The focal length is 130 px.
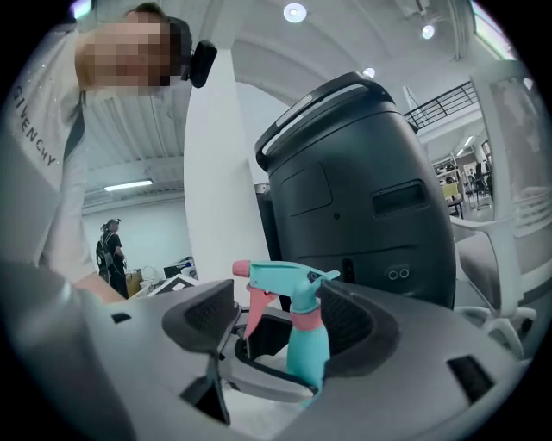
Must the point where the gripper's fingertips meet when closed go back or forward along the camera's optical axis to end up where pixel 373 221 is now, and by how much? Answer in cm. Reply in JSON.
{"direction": "forward", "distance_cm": 13.8}

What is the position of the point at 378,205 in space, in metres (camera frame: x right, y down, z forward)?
(0.221, -0.030, 0.237)

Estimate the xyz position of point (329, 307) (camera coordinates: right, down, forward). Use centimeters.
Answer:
(3.5, 5.7, 7.2)

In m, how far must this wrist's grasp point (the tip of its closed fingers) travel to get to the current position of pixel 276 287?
0.022

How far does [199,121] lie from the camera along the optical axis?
15.71 inches

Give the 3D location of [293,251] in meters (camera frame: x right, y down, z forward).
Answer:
(0.060, 0.105, 0.420)

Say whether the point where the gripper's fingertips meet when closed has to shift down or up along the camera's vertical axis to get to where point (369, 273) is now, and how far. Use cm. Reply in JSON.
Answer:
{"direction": "down", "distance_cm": 7.3}

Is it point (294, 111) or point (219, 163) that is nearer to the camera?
point (294, 111)

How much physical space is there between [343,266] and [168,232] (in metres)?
3.888

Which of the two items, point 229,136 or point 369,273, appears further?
point 229,136

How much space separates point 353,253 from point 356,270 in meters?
0.042

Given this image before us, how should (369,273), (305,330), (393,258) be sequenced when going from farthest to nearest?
(369,273) → (393,258) → (305,330)

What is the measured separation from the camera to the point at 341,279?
29.7cm

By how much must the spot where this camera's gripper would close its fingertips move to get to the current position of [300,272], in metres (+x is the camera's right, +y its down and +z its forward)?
(0.030, -0.004, 0.007)

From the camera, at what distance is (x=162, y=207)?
2.851m

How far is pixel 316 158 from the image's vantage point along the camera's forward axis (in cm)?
32.9

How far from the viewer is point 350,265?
0.283m

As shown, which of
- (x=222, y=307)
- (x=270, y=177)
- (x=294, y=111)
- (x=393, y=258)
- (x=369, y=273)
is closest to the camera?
(x=222, y=307)

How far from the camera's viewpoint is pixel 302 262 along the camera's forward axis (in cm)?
39.3

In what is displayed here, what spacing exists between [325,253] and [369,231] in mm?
126

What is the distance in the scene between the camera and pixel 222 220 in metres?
0.390

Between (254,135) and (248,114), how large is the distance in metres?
0.461

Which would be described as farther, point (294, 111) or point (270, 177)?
point (270, 177)

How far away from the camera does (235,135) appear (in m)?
0.470

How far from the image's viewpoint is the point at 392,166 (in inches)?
8.28

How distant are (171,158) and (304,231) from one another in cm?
308.3

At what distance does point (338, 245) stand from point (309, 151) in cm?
27.1
